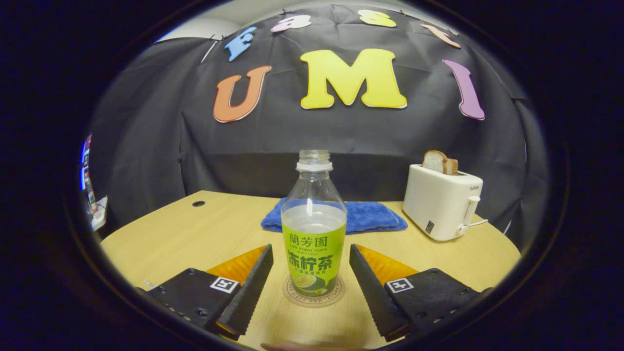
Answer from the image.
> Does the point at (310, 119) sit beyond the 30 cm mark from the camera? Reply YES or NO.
YES
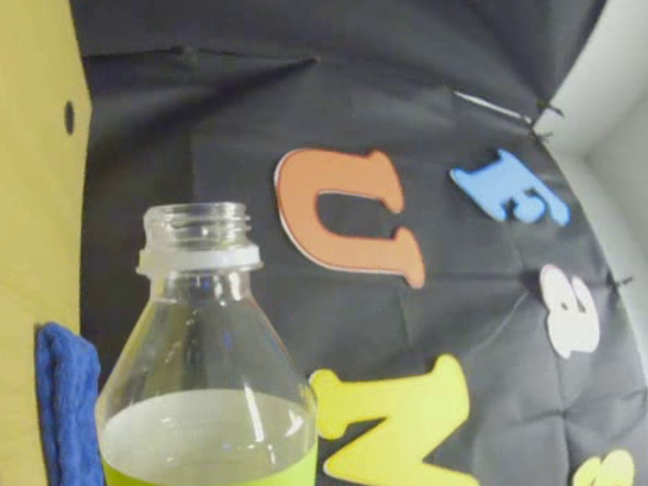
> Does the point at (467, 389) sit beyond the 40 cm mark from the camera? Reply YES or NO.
YES
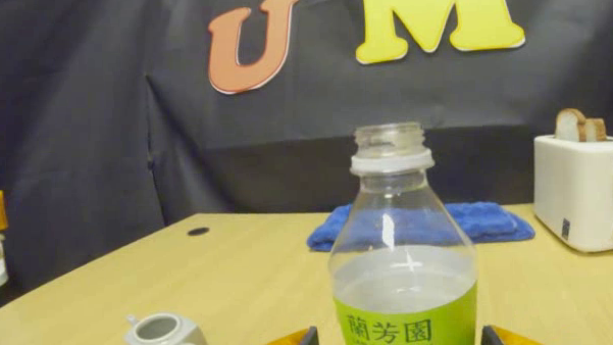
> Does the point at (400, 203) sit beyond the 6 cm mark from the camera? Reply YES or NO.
YES
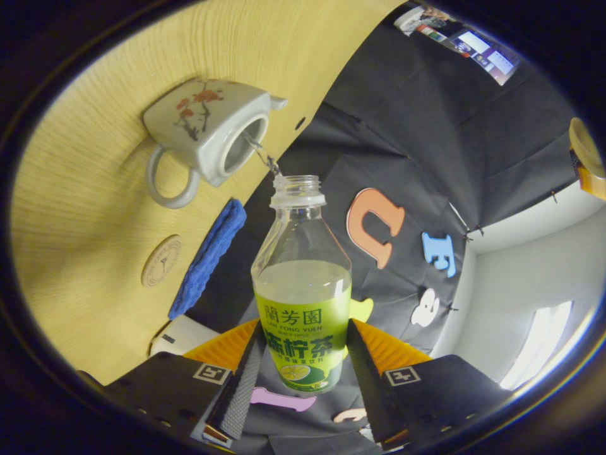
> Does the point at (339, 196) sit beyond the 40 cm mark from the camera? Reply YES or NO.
YES
